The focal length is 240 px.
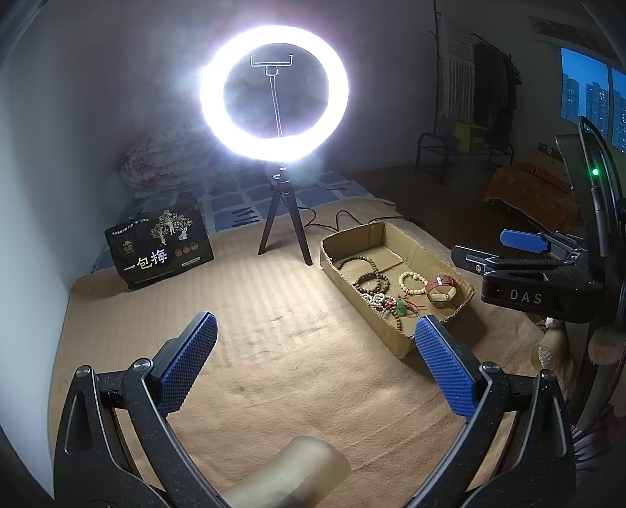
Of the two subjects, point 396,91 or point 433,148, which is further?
point 433,148

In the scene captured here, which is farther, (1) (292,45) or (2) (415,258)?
(2) (415,258)

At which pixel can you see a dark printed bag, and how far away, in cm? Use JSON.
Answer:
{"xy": [159, 247], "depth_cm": 45.2}

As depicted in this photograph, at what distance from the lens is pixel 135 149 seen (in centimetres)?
82.3

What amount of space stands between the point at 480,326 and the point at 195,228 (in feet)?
1.99

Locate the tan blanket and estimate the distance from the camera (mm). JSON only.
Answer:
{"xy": [274, 313], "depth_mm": 403}

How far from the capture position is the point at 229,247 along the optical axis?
572 millimetres

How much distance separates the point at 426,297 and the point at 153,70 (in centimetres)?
160.1

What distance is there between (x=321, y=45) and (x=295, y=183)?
0.63 meters

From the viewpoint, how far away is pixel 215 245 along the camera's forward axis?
0.58 metres

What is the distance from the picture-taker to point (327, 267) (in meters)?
0.44

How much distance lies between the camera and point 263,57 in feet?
1.00

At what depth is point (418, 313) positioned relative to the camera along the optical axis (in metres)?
0.37

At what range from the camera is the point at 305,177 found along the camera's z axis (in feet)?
3.20

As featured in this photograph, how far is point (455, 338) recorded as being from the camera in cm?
32.7

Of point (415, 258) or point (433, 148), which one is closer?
point (415, 258)

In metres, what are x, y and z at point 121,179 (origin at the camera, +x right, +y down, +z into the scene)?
(-0.923, -0.319, 0.848)

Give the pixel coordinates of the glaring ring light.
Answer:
[274, 94]

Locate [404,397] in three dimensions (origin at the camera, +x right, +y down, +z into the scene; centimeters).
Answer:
(12.4, 20.6, 26.3)

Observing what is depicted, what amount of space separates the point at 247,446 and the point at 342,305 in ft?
0.91
